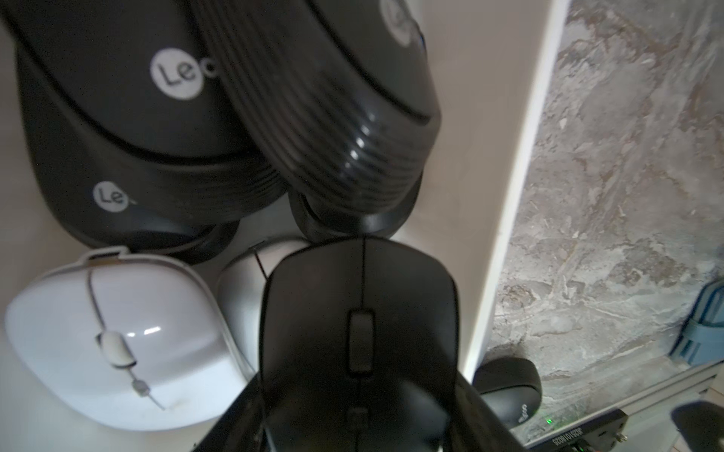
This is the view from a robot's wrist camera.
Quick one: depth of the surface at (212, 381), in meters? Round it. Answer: 0.10 meters, roughly.
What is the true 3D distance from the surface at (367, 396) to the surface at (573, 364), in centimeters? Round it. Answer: Best guess: 31 centimeters.
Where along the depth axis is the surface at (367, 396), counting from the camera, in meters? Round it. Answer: Its depth is about 0.06 meters.
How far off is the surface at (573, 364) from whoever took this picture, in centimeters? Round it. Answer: Maybe 26 centimeters.
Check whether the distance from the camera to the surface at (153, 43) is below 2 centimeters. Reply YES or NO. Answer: NO
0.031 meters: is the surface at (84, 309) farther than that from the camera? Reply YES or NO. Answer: YES
